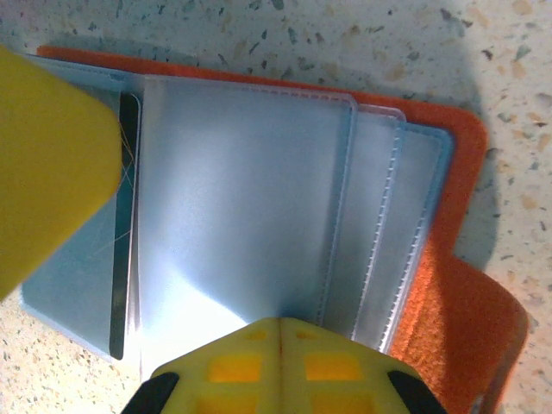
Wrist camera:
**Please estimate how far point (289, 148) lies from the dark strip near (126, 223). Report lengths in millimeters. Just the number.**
58

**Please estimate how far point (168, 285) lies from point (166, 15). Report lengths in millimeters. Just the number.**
79

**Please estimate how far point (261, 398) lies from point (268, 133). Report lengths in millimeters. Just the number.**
56

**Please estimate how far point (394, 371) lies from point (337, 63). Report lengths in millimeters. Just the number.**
66

